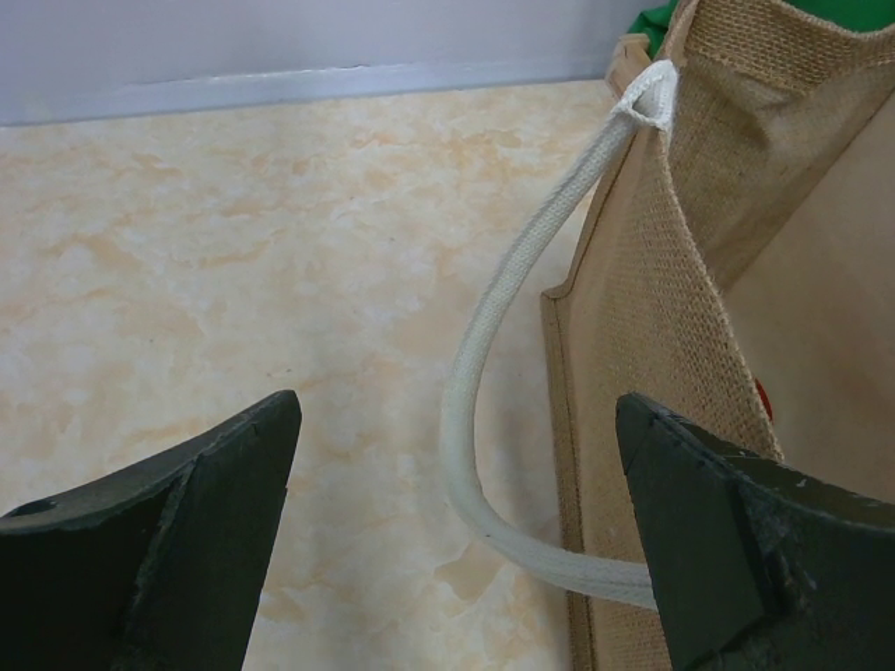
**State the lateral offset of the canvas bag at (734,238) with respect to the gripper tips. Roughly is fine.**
right by 17 cm

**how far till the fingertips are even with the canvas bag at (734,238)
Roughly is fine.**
18 cm

